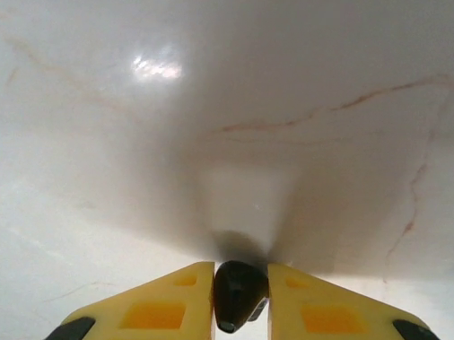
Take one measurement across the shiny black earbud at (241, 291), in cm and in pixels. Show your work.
Physical span ≈ 1.5 cm
Endpoints: (241, 262), (241, 326)
Apparent span = 326 − 262 = 64 px
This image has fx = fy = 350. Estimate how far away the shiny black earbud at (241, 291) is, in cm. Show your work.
Distance from the camera = focal length × physical span ÷ apparent span = 350 × 1.5 ÷ 64 = 8.2 cm
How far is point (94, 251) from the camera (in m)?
0.108
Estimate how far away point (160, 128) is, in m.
0.068
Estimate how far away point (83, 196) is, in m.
0.088
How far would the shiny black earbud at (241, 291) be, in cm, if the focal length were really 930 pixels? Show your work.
Distance from the camera = focal length × physical span ÷ apparent span = 930 × 1.5 ÷ 64 = 21.8 cm
